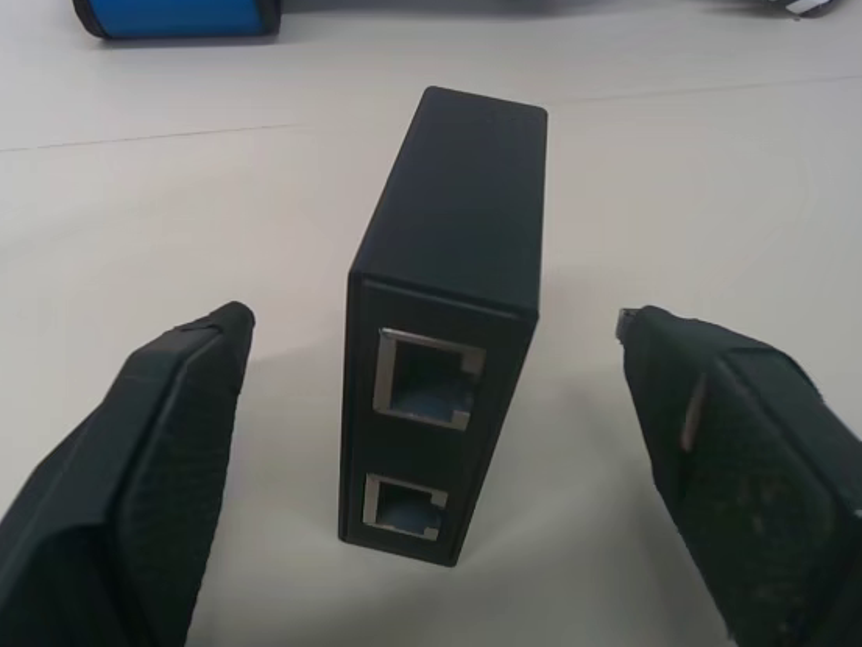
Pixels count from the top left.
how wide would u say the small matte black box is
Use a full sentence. Width-wise, the small matte black box comes in at 21 millimetres.
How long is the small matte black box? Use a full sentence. The actual length of the small matte black box is close to 78 millimetres.
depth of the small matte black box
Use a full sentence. The small matte black box sits 68 millimetres from the camera.
